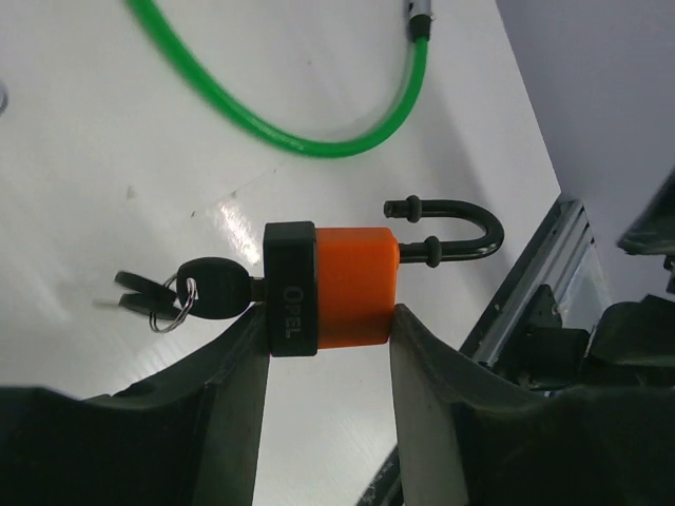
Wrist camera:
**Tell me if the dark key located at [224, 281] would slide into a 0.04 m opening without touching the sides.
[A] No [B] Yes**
[B] Yes

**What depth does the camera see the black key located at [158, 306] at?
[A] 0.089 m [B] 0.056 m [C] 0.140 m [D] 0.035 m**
[C] 0.140 m

